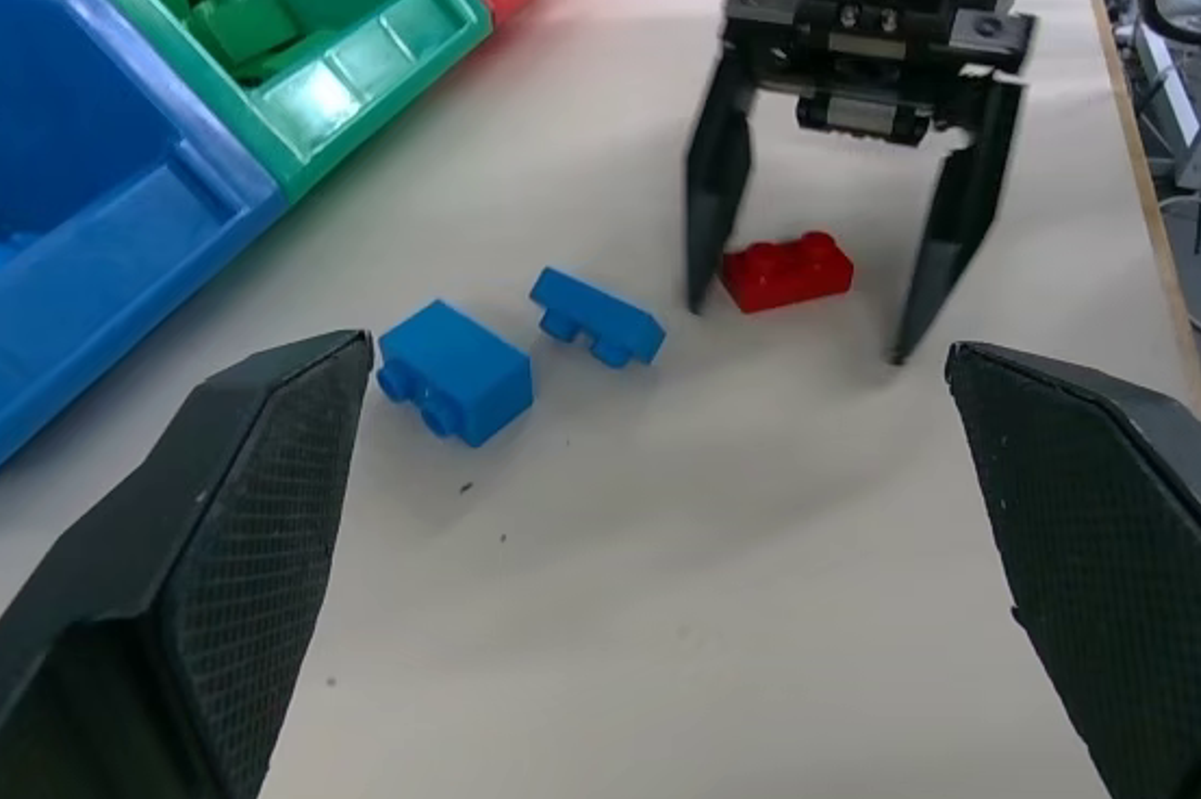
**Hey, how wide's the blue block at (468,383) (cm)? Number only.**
2.4

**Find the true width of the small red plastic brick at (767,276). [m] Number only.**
0.015

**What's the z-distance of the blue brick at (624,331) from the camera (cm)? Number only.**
20.2

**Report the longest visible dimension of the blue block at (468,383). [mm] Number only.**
34

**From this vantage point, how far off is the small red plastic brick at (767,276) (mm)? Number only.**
218

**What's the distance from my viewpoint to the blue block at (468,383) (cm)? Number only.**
18.7

